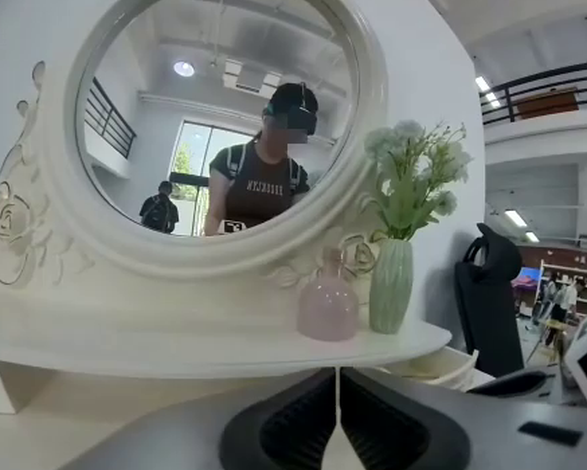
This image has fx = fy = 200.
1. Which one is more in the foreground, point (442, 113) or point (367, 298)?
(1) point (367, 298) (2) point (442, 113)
1
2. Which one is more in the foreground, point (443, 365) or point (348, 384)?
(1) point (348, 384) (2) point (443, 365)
1
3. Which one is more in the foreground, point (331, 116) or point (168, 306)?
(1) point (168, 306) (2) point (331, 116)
1
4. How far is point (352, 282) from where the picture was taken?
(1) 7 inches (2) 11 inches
2
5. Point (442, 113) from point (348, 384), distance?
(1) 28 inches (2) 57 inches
1
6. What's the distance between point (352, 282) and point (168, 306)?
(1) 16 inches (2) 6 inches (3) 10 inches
3
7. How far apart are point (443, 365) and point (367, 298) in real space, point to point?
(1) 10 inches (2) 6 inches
2
